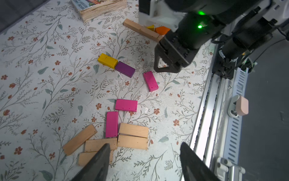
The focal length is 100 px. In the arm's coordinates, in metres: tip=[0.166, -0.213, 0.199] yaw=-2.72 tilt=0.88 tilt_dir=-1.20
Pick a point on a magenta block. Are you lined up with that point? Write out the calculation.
Magenta block: at (111, 124)
Where the gripper would land if lowered vertically: (139, 141)
Error right in the image: about -0.073 m
Error up in the image: about 0.036 m
Image right, in the arm's axes = (cos(yaw), sin(yaw)) = (cos(-2.72), sin(-2.72)) = (-0.912, -0.409)
Image up, in the arm's axes = (-sin(yaw), cos(yaw)) = (0.409, -0.912)
Move = error right * image right + error up * image up = -0.073 * (-0.912, -0.409) + 0.036 * (0.409, -0.912) = (0.081, -0.003) m
Goal = tip + move = (0.166, -0.213) + (0.081, -0.003) = (0.247, -0.216) m
Length of the move = sqrt(0.081^2 + (-0.003)^2) = 0.081 m
Lined up (within 0.02 m)? 0.081 >= 0.02, so no
